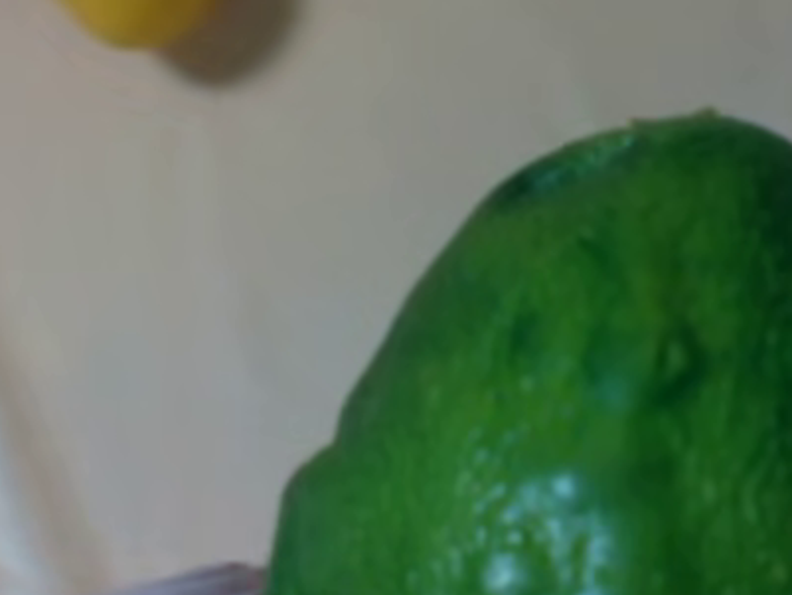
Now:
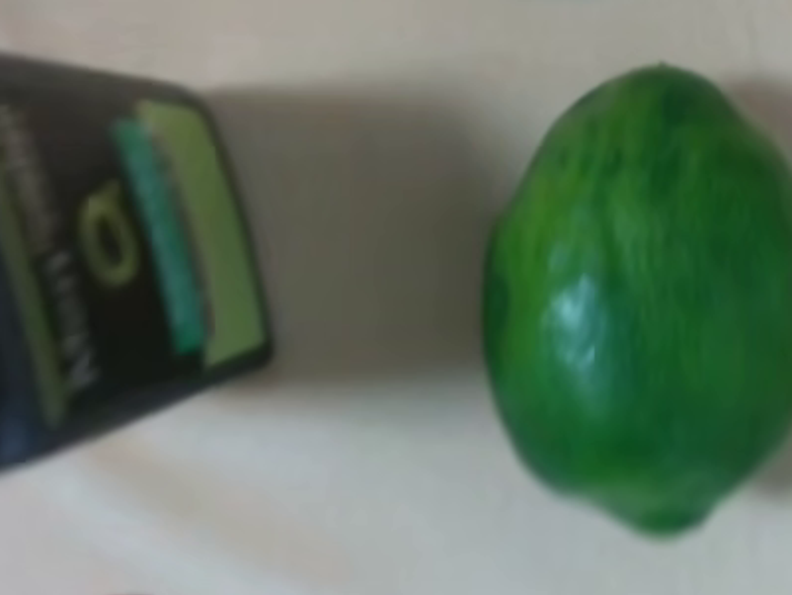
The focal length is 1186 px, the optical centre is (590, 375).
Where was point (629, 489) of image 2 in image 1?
out of view
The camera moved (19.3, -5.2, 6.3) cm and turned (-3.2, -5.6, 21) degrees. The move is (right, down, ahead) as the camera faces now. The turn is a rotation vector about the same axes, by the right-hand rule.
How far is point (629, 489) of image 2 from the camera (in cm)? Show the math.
Same point in image 1: out of view, so can't triangulate
Depth by eye: about 21.0 cm
